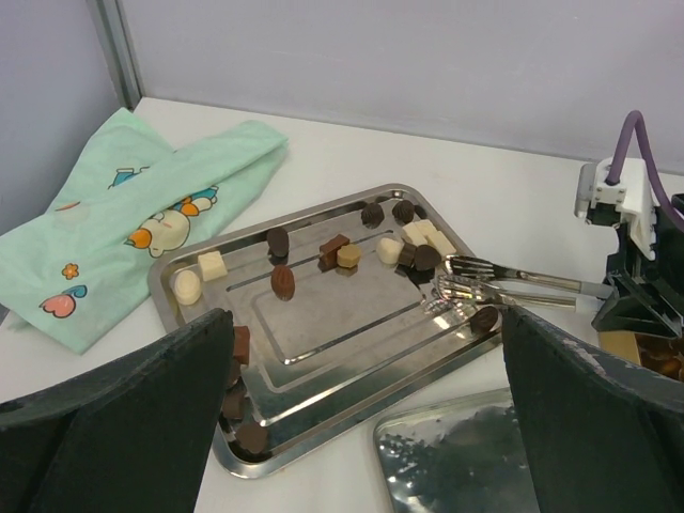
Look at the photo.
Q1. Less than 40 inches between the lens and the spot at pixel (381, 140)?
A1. yep

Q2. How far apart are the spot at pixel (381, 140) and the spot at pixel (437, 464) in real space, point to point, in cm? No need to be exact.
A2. ~47 centimeters

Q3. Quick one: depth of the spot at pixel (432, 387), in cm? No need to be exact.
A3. ~45 centimeters

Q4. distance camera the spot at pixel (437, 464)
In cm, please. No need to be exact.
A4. ~40 centimeters

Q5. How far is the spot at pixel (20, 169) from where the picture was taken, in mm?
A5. ~515 millimeters

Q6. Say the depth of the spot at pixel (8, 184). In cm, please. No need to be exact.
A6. ~50 centimeters

